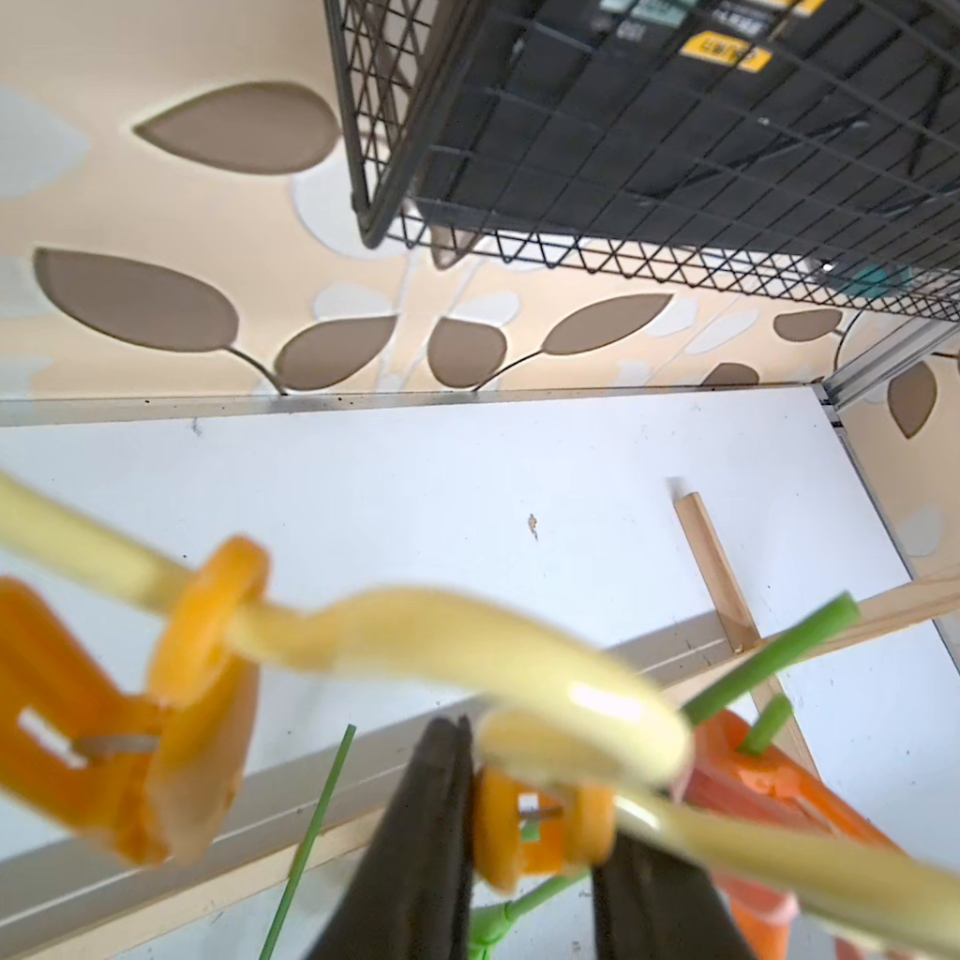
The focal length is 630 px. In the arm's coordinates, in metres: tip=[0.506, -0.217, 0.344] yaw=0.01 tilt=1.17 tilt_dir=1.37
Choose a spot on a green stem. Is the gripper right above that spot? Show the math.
Green stem: pixel (301, 856)
Going straight down, the gripper lands at: (258, 861)
Offset right in the image ≈ 0.021 m
Offset up in the image ≈ 0.002 m
Image right, in the arm's axes = (cos(yaw), sin(yaw)) = (cos(0.01), sin(0.01)) = (1.000, 0.010)
Image up, in the arm's axes = (-sin(yaw), cos(yaw)) = (-0.010, 1.000)
Move = offset right × image right + offset up × image up = 0.021 × (1.000, 0.010) + 0.002 × (-0.010, 1.000) = (0.021, 0.002) m
Target = tip + move = (0.506, -0.217) + (0.021, 0.002) = (0.527, -0.215) m
Length of the move = √(0.021² + 0.002²) = 0.021 m
Lined up (within 0.02 m)? 0.021 ≥ 0.02, so no
